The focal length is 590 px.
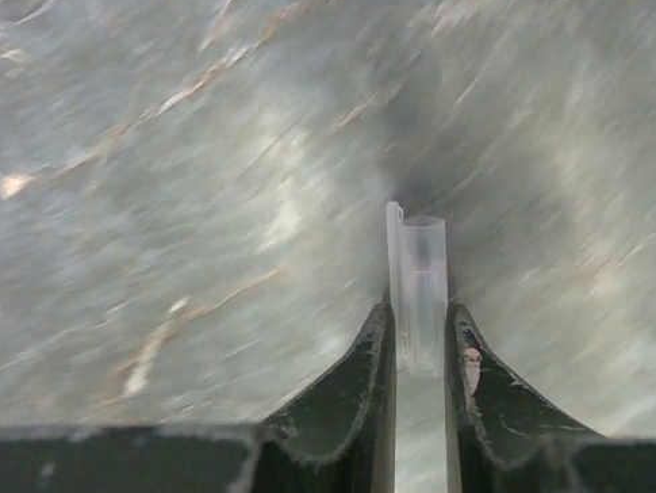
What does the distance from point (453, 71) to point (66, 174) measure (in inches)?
3.85

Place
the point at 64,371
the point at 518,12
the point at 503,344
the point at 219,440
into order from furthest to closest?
the point at 64,371 > the point at 503,344 > the point at 518,12 > the point at 219,440

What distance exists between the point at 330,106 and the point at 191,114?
3.3cm

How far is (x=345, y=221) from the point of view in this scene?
0.147 m

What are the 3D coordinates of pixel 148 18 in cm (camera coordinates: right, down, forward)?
(-4.0, -5.2, 14.1)

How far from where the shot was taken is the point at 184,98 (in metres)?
0.145

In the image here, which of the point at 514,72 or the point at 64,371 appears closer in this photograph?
the point at 514,72

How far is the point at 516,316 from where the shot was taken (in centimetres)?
14.7

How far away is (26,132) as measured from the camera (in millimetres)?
155

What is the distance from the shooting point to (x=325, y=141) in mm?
142

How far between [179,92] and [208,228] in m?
0.033

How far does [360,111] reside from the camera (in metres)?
0.139

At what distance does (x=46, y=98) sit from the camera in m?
0.151

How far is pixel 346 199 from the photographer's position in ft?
0.478

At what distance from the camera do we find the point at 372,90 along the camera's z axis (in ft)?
0.449

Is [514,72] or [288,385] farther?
[288,385]

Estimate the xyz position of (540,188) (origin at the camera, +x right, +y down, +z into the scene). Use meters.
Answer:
(0.052, -0.014, 0.136)

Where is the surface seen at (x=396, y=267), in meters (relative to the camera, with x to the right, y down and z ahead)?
(0.018, 0.005, 0.148)

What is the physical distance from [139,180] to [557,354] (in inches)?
4.54

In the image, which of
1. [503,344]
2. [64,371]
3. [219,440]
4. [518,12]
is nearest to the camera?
[219,440]

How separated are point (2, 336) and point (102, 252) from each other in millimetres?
39

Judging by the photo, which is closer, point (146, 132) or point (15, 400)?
point (146, 132)
